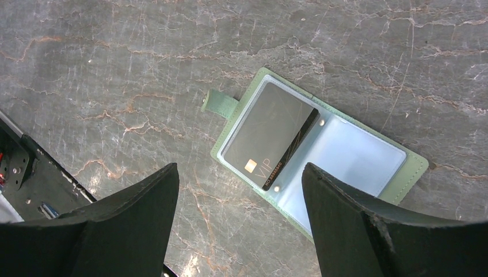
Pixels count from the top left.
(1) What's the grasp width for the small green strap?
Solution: 20 millimeters
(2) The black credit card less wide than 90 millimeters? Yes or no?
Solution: yes
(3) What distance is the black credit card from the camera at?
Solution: 222 millimeters
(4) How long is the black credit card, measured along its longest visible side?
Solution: 85 millimeters
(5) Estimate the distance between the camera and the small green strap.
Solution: 244 millimeters
